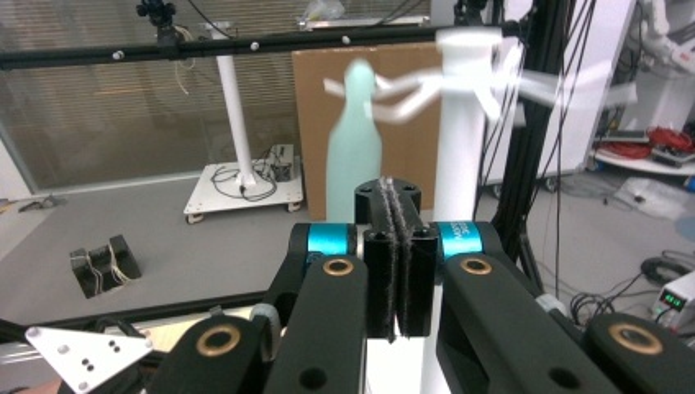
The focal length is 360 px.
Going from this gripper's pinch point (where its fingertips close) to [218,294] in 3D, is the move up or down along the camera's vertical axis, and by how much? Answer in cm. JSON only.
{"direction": "down", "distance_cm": 40.6}

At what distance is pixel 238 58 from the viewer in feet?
7.157

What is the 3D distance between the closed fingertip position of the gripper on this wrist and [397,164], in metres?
1.820

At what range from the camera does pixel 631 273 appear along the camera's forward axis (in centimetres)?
153.7

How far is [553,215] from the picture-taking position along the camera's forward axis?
195.1 centimetres

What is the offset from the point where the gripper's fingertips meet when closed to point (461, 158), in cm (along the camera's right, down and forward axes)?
(4.1, -2.3, 4.5)

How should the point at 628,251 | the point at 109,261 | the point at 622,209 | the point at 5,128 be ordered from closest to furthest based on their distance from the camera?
the point at 109,261
the point at 628,251
the point at 622,209
the point at 5,128

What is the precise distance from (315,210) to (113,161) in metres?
1.520

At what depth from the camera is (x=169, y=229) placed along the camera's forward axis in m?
1.939

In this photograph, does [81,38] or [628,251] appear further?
[81,38]

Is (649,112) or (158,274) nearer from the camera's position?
(158,274)

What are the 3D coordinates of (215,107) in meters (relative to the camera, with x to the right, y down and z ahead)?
(-0.883, -0.589, 2.377)

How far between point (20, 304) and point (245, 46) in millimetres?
1512

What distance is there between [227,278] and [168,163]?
1.304 meters

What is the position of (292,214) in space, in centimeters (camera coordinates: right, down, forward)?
(-31.0, 10.4, 201.1)

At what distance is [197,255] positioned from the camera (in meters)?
1.725

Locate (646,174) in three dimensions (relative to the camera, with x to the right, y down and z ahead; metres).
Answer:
(1.867, -0.130, 2.208)

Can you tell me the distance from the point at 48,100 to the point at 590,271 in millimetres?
3115

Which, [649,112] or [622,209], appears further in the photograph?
[649,112]

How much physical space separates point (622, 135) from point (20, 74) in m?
3.729

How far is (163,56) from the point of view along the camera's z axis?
904mm

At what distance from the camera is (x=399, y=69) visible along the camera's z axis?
1656 millimetres

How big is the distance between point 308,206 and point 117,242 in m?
0.907

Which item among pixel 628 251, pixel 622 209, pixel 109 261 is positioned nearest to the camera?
pixel 109 261

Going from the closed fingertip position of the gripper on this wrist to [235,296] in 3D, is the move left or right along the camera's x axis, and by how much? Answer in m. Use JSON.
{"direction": "left", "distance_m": 0.470}

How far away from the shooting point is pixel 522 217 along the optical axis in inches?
51.70

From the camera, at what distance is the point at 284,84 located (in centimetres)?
229.6
